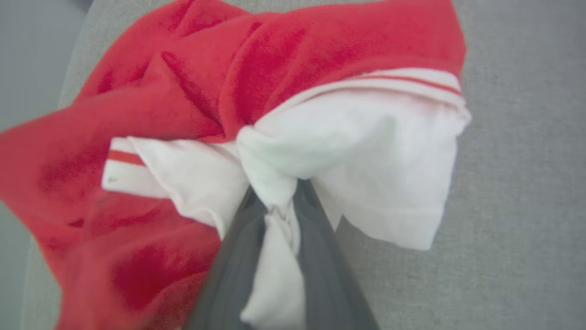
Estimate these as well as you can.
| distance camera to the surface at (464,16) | 6 inches |
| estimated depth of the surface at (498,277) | 5 inches |
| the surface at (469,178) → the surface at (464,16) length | 5 inches |
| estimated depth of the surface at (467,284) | 5 inches |
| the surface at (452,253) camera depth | 5 inches |
